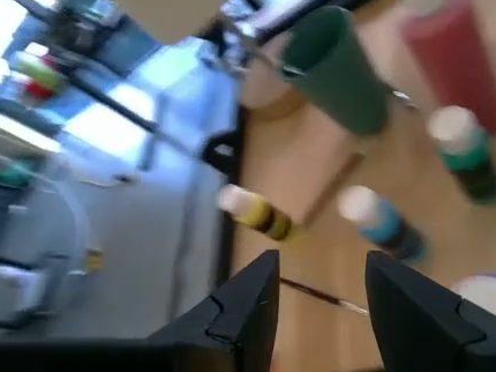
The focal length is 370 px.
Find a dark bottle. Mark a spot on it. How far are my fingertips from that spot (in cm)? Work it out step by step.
Where the fingertips would meet: at (321, 266), depth ≈ 11.0 cm
Dark bottle: at (457, 132), depth ≈ 24.6 cm
Forward = object depth - fingertip depth = 24.6 - 11.0 = 13.6 cm
Right of the fingertips ≈ 10.2 cm
Down from the fingertips ≈ -6.5 cm
Total distance = √(forward² + right² + down²) = √(13.6² + 10.2² + (-6.5)²) = 18.2 cm
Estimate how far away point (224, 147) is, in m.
0.580
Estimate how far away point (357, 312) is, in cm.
34.3
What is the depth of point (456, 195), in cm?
33.3
